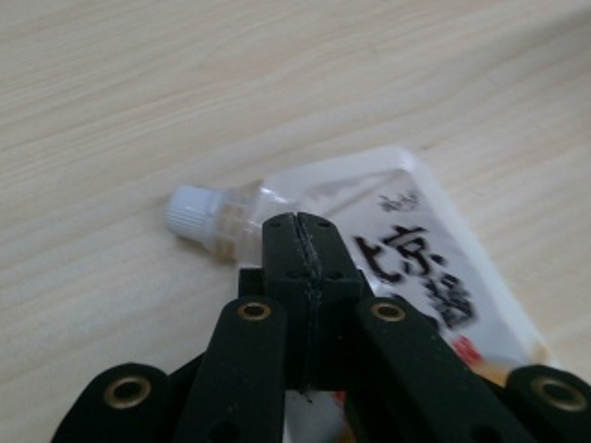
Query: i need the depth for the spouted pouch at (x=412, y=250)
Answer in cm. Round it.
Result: Approx. 14 cm
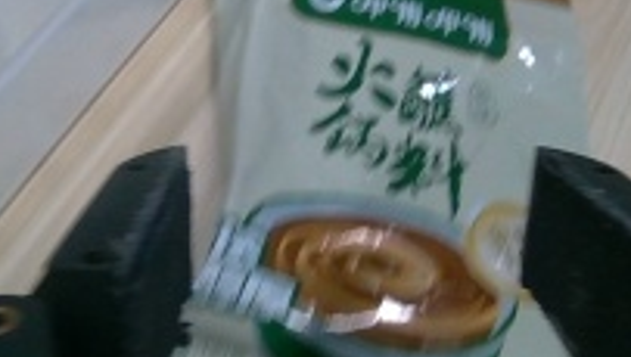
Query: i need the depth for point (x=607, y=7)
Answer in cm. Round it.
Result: Approx. 25 cm
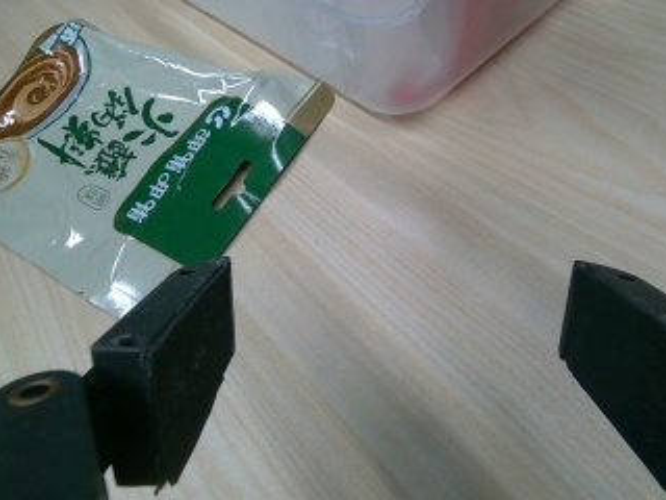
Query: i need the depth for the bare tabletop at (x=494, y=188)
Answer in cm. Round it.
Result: Approx. 16 cm
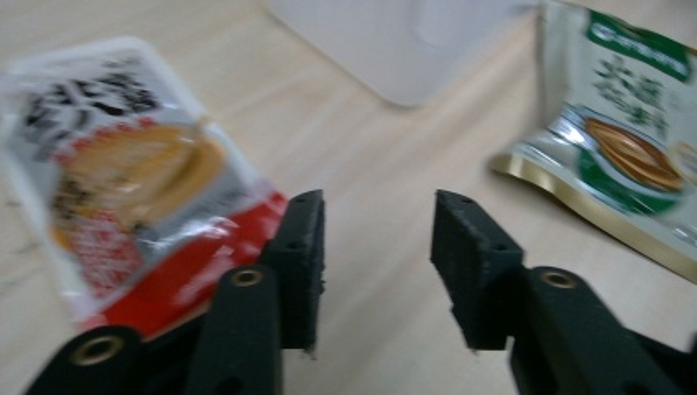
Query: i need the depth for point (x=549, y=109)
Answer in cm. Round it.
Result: Approx. 20 cm
